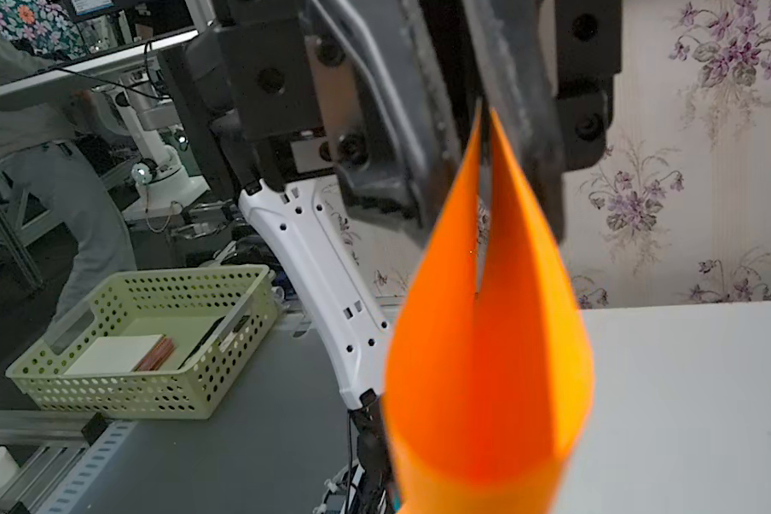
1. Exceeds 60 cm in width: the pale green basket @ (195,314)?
No
